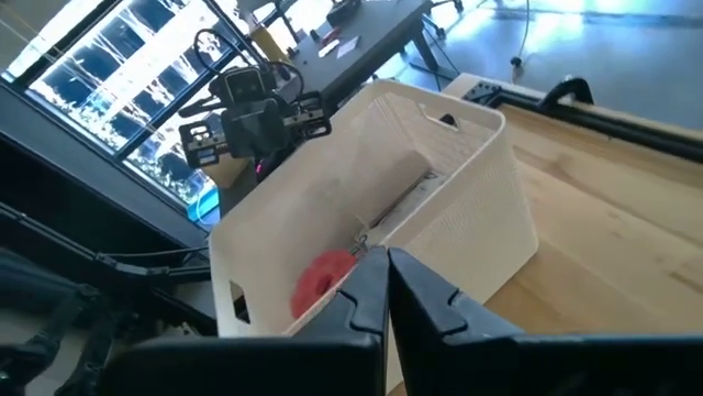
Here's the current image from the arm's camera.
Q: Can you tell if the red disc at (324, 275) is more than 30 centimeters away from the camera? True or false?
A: true
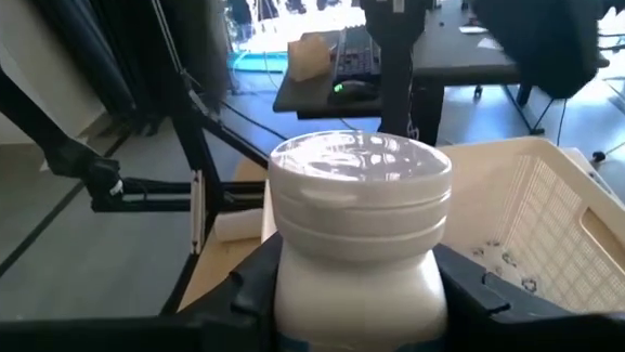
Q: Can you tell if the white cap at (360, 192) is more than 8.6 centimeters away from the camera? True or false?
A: false
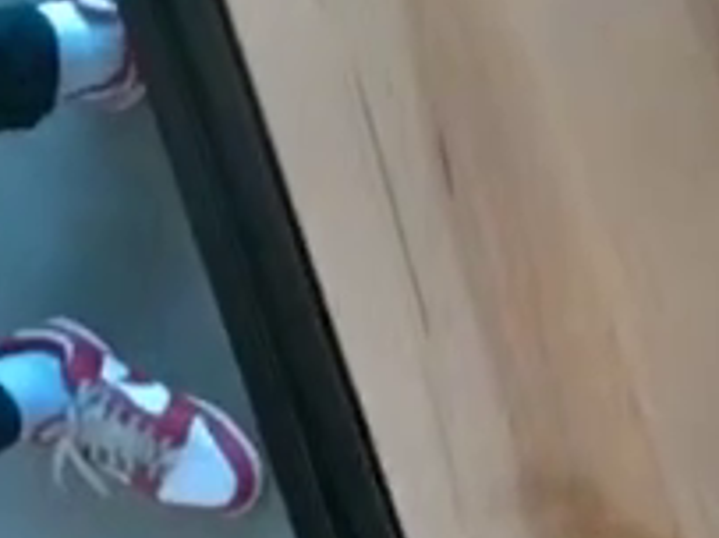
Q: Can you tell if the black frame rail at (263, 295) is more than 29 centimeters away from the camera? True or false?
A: false
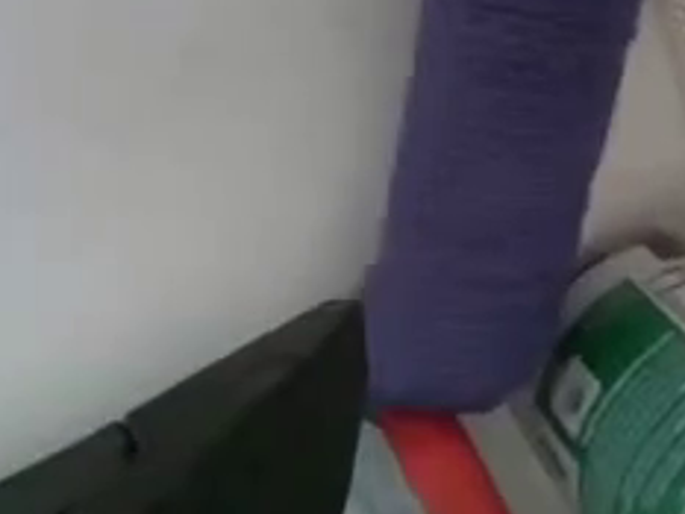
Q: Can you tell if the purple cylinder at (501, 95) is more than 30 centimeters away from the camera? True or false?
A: false
